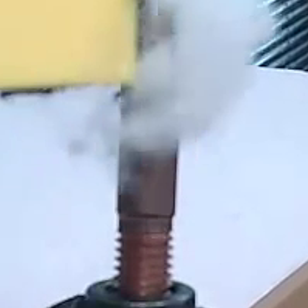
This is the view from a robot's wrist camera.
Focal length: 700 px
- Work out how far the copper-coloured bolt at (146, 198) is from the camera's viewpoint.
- 118 mm
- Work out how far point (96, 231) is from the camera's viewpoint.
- 360 mm
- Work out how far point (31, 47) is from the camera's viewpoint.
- 87 mm
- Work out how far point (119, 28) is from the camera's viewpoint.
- 103 mm
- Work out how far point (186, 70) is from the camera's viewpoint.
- 112 mm
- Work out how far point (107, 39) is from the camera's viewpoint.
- 101 mm
